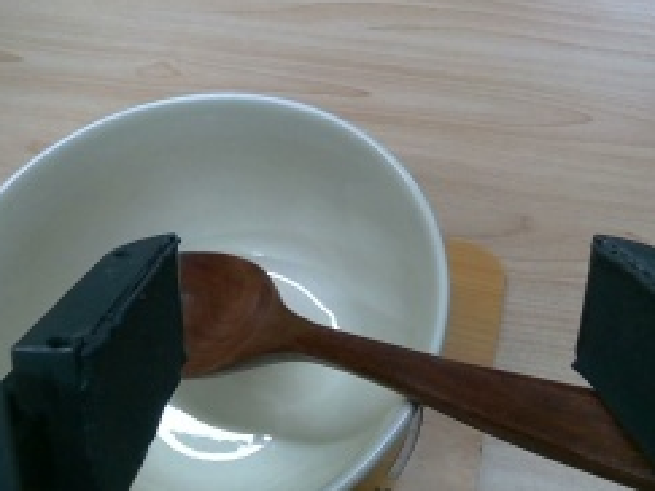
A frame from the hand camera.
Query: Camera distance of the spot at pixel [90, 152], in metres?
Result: 0.166 m.
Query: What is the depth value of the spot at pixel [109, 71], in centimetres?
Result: 28.2 cm.
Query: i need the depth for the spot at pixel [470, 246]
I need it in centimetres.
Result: 21.4 cm.
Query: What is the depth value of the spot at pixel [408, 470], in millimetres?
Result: 176 mm.
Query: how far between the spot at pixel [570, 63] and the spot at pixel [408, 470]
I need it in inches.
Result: 7.9 in.
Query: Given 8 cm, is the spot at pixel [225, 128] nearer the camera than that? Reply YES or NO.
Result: NO.
